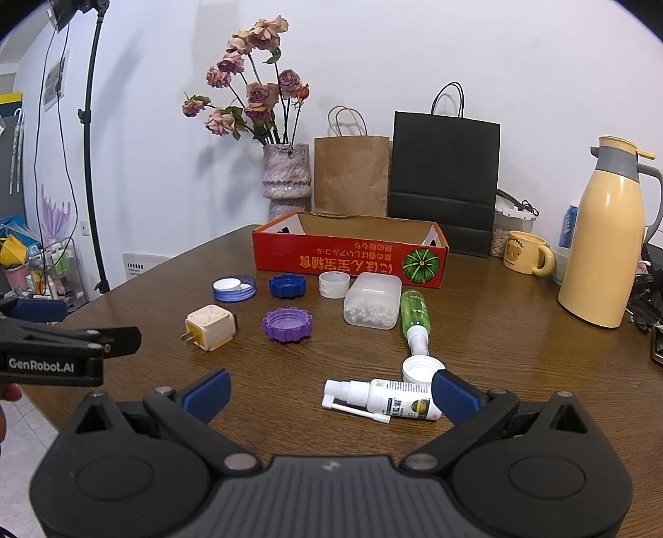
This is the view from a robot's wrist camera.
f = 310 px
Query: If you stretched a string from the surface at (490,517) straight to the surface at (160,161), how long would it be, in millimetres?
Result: 1317 mm
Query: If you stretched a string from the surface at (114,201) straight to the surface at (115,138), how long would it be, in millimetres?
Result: 309 mm
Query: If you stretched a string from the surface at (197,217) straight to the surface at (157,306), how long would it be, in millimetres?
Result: 737 mm
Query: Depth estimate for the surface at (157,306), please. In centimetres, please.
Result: 42.0 cm
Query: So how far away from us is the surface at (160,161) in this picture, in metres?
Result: 0.988 m
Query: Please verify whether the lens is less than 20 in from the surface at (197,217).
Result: No
